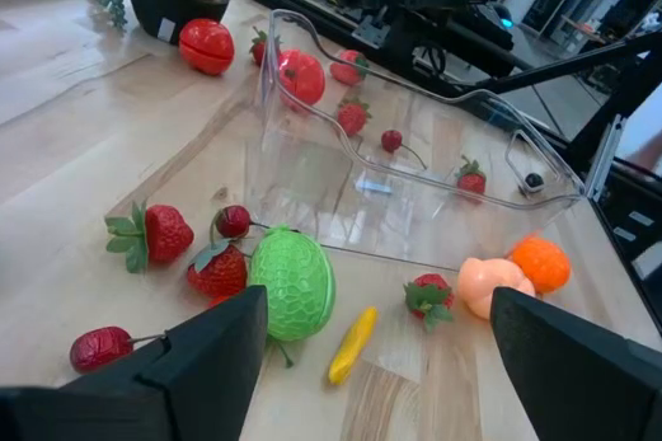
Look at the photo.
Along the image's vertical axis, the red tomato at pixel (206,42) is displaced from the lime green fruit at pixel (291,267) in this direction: up.
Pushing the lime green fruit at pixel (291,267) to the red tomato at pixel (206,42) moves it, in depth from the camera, farther
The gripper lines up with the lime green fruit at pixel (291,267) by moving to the left.
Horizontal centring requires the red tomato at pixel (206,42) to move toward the right.
